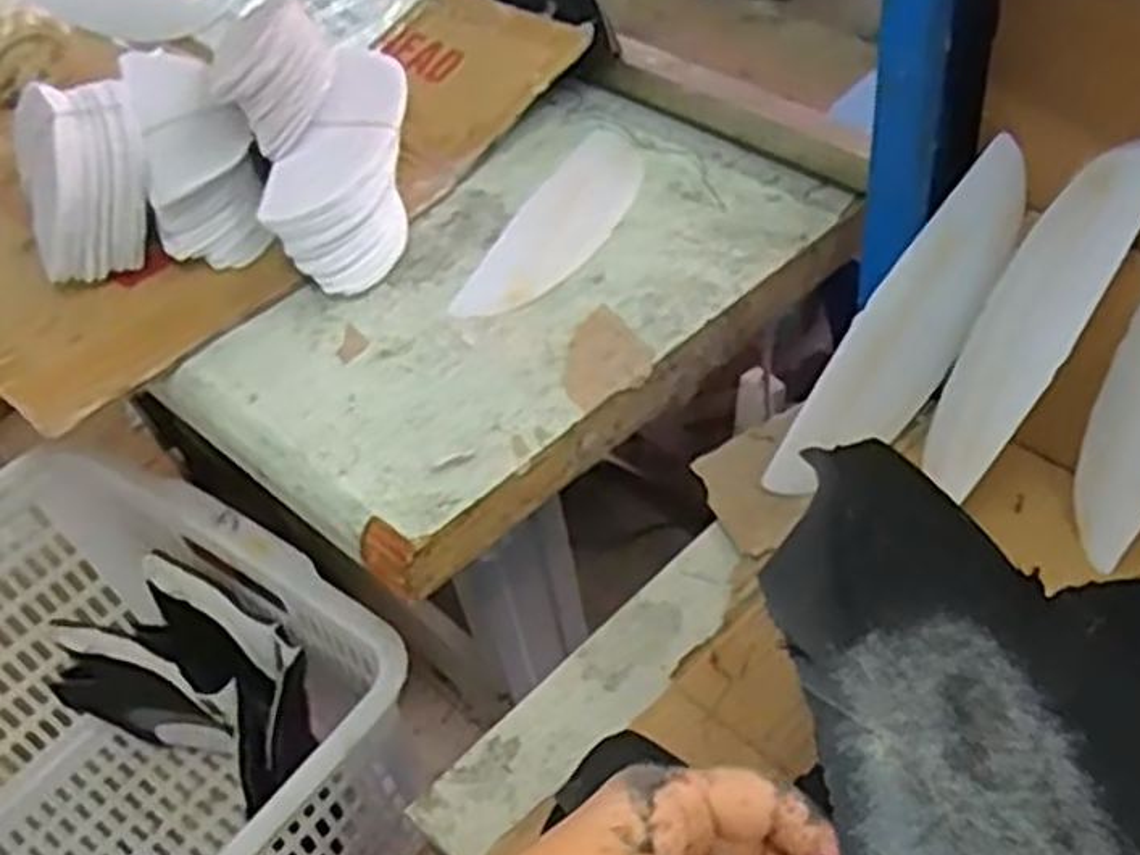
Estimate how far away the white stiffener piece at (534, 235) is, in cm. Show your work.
Edges: (628, 136), (460, 319)
True size ~ 16.8 cm
Apparent size = sqrt((628 - 460)**2 + (319 - 136)**2) = 248 px
Focal length ~ 1080 px
Depth = focal length * true size / apparent size = 1080 * 16.8 / 248 = 73.2 cm
